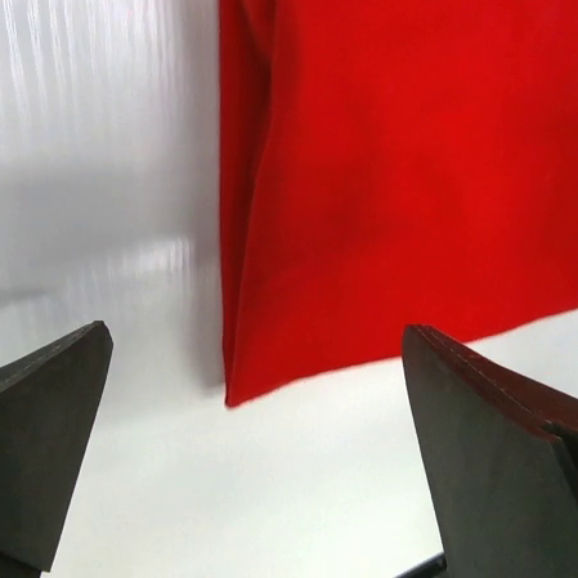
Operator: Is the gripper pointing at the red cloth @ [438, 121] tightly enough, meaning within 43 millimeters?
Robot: no
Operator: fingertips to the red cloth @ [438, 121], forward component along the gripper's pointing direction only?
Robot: approximately 9.6 centimeters
